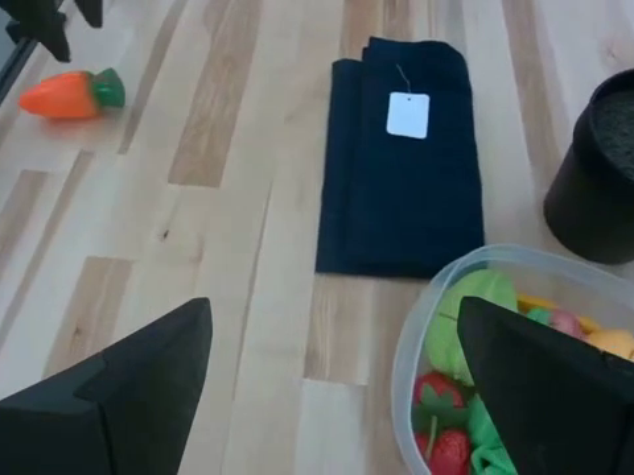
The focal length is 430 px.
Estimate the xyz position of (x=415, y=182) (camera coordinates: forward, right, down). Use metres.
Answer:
(0.356, 0.080, -0.045)

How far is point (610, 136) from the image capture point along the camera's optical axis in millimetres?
287

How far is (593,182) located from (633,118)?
5.7 cm

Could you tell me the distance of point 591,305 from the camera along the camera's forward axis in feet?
1.056

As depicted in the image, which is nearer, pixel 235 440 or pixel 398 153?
pixel 235 440

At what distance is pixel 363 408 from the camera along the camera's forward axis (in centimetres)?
28.3

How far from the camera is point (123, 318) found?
11.97 inches

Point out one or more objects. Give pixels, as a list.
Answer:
- clear tub (411,356)

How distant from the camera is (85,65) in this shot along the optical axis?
16.76 inches

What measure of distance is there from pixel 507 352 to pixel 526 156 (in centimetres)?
34.7

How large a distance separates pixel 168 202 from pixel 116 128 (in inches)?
3.98

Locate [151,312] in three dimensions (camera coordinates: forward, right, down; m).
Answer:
(0.307, -0.121, 0.055)

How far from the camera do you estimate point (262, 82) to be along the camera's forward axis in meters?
0.420

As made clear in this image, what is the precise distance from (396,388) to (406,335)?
0.108 ft

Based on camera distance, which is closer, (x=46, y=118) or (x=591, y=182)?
(x=591, y=182)

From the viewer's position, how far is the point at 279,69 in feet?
1.410

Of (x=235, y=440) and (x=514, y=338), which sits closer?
(x=514, y=338)

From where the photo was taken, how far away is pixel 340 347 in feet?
0.986
